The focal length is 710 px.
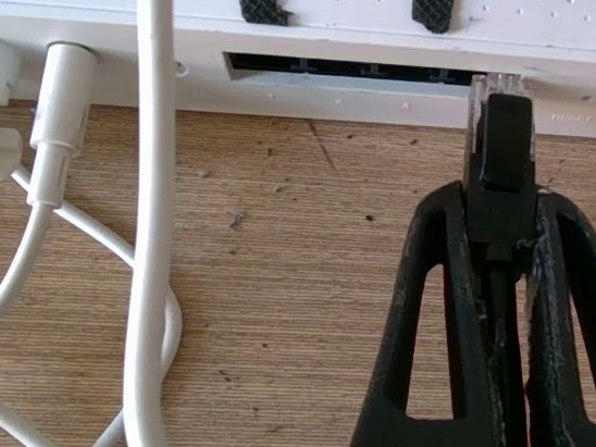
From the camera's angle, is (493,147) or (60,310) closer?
(493,147)

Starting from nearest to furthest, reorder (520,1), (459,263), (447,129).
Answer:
(459,263) < (520,1) < (447,129)

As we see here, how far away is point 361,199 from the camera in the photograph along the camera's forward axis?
159mm

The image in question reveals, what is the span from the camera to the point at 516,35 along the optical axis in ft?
0.430

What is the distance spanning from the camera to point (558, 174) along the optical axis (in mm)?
160

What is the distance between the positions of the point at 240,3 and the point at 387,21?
0.028 metres

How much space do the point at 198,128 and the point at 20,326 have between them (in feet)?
0.184

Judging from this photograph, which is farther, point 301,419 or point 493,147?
point 301,419

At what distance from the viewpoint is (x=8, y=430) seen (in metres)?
0.148

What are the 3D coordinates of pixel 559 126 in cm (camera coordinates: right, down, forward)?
(6.1, -2.2, 15.6)

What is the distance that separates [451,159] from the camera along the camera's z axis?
162mm

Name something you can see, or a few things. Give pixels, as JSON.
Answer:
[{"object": "ethernet cable", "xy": [500, 152]}]

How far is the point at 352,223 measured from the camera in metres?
0.158

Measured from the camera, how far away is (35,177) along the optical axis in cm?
14.7

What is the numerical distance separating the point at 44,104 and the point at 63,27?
0.050 ft

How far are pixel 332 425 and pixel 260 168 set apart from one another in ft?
0.194

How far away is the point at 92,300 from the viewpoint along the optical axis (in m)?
0.158

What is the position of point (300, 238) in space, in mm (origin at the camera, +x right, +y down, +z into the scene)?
(1, 4, 158)
